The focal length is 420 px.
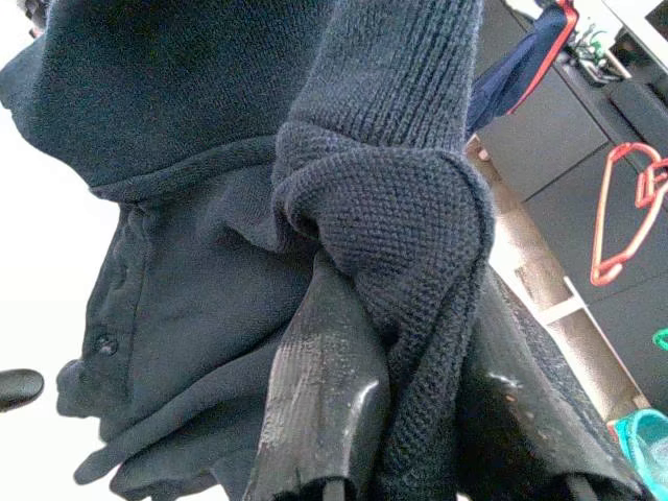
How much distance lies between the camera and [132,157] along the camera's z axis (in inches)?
5.12

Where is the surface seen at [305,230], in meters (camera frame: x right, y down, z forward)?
(-0.006, -0.003, 0.077)

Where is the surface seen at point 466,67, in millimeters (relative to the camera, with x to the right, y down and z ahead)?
(21, -28, 67)

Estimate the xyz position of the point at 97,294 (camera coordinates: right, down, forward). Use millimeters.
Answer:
(-100, 21, 177)

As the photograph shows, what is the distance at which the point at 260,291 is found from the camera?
0.12 m

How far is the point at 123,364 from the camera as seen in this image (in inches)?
6.69

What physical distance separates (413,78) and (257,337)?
79mm

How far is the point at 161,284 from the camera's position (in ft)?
0.51

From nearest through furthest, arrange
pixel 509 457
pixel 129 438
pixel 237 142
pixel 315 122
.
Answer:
pixel 509 457 < pixel 315 122 < pixel 237 142 < pixel 129 438

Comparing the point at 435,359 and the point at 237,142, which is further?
the point at 237,142

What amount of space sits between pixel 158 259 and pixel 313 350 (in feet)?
0.37

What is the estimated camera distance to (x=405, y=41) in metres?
0.07

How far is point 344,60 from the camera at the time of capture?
7.4 cm

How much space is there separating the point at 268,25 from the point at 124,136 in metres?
0.06

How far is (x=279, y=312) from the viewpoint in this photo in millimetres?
110

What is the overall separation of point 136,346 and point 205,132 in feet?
0.31

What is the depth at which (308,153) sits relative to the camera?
7.2 cm

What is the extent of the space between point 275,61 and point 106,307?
0.12 metres

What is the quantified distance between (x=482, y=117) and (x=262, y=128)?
2.448ft

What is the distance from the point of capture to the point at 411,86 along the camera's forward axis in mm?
66

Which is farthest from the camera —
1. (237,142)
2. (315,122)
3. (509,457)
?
(237,142)

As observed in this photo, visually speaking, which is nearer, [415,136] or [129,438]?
[415,136]
